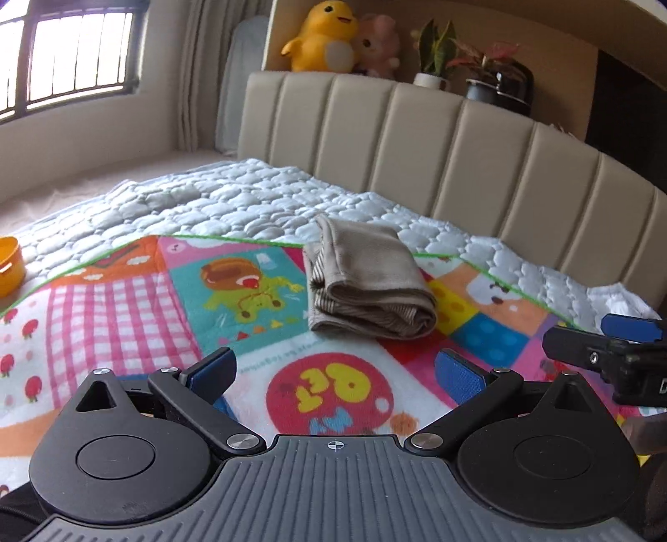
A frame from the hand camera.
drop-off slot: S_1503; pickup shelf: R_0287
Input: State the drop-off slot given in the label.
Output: S_1503
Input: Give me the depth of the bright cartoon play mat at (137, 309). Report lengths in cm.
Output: 33
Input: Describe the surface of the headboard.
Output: It is padded and divided into vertical panels by seams.
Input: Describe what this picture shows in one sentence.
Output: A robot gripper faces a bed with a quilted white cover, a colorful cartoon-patterned sheet and a folded cloth on it, with plush toys and potted plants on a shelf behind the headboard.
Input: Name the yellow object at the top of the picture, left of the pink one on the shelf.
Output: A plush toy
